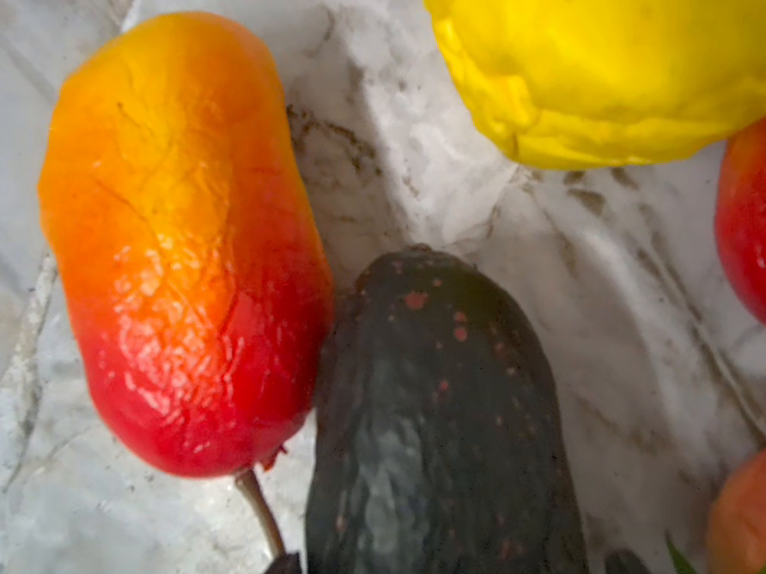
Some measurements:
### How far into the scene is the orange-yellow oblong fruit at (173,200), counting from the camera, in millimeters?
92 mm.

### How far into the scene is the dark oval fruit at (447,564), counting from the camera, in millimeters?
80 mm.

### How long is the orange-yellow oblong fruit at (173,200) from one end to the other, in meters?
Around 0.075 m long.

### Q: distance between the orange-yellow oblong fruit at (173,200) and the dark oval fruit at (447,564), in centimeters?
About 6.6 cm, straight-line.

